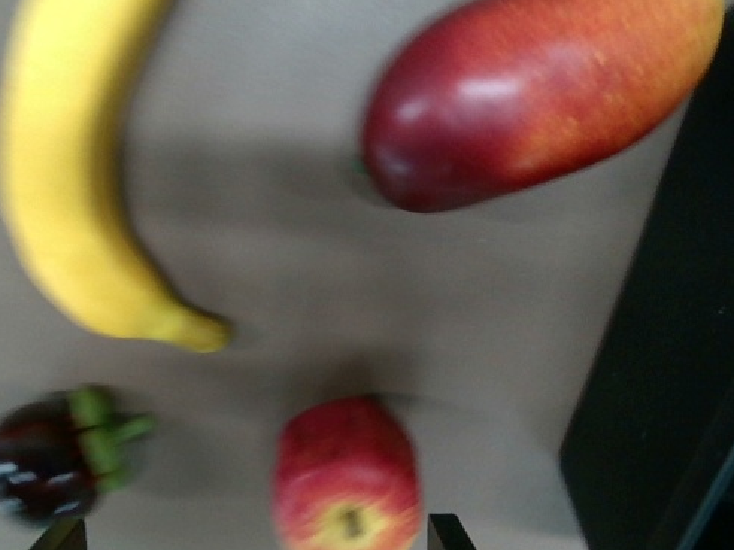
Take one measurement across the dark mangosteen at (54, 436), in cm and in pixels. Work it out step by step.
Actual size: about 5.4 cm
Endpoints: (28, 405), (101, 494)
Size in the image = sqrt((101 - 28)^2 + (494 - 405)^2) = 115 px
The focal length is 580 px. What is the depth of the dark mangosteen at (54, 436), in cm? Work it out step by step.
Distance = focal length * actual size / size in the image = 580 * 5.4 / 115 = 27.2 cm
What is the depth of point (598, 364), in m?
0.27
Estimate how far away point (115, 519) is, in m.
0.33
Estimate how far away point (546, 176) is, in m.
0.19
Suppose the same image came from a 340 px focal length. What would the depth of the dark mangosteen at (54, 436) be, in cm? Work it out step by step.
Distance = focal length * actual size / size in the image = 340 * 5.4 / 115 = 16.0 cm
